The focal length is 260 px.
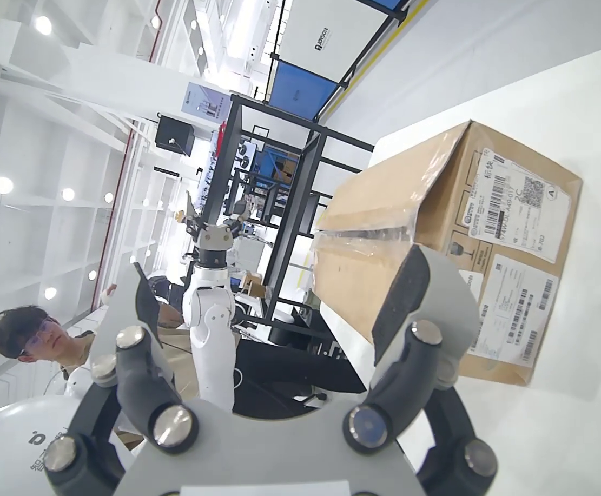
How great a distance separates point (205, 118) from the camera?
137.02 inches

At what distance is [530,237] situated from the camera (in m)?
0.272

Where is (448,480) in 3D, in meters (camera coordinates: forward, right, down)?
(0.062, 0.035, 0.055)

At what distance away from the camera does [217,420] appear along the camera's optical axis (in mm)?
60

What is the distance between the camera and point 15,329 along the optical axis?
2.887ft

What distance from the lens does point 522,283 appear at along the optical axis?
27.4cm

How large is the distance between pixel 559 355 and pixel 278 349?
98.9cm

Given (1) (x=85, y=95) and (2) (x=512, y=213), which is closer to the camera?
(2) (x=512, y=213)

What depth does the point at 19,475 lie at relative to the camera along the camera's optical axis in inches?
10.34

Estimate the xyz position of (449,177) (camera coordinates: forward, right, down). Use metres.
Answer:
(0.258, 0.144, -0.065)

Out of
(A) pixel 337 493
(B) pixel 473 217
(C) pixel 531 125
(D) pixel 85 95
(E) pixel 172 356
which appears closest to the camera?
(A) pixel 337 493

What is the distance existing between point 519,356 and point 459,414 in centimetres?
28.3

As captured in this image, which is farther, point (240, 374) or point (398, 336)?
point (240, 374)

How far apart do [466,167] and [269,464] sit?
0.919ft

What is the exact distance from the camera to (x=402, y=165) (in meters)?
0.331

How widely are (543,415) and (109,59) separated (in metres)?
5.035

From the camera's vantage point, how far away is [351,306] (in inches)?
14.59

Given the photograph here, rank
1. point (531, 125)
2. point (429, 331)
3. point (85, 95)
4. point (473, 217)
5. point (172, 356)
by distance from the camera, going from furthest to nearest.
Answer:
1. point (85, 95)
2. point (172, 356)
3. point (531, 125)
4. point (473, 217)
5. point (429, 331)

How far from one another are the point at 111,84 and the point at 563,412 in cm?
492.1

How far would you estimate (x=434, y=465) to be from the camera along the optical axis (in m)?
0.069

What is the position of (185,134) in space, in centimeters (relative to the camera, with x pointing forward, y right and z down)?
(369.7, -171.3, -163.6)

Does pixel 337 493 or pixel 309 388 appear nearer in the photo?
pixel 337 493

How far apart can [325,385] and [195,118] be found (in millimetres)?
3692
